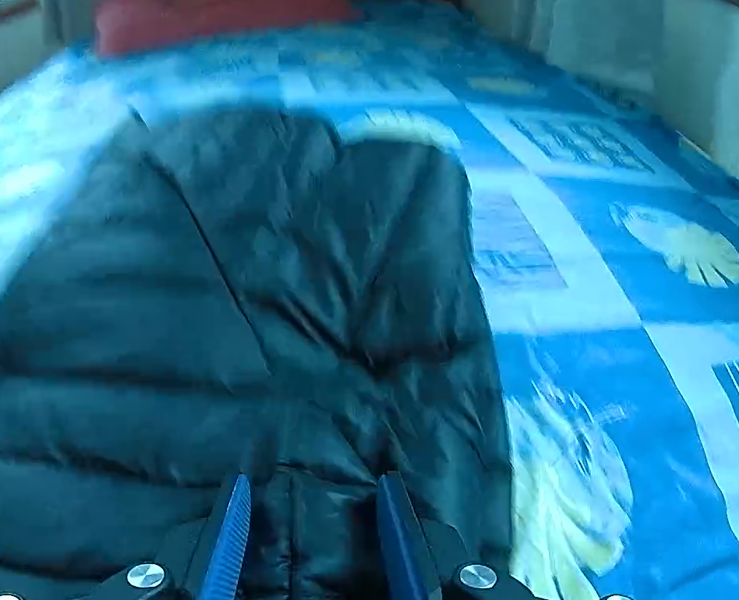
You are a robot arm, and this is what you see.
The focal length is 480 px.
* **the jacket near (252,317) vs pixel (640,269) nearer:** the jacket near (252,317)
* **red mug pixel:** not visible
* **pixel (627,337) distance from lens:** 0.299 m
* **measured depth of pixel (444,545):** 0.079 m
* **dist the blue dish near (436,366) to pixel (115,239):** not in this picture
